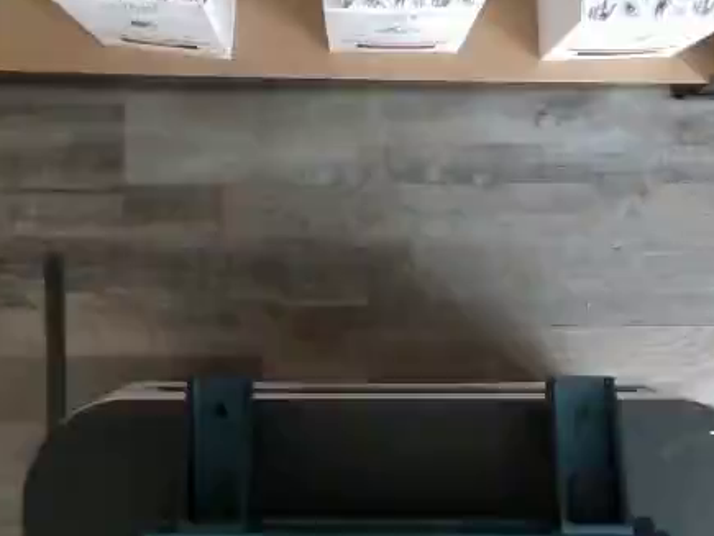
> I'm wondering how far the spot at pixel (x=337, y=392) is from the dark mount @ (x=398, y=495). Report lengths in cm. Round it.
8 cm
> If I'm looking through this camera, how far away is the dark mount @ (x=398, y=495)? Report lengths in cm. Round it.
67 cm
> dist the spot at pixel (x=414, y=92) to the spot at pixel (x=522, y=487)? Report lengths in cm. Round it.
46 cm
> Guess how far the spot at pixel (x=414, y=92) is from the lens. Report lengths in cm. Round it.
100 cm
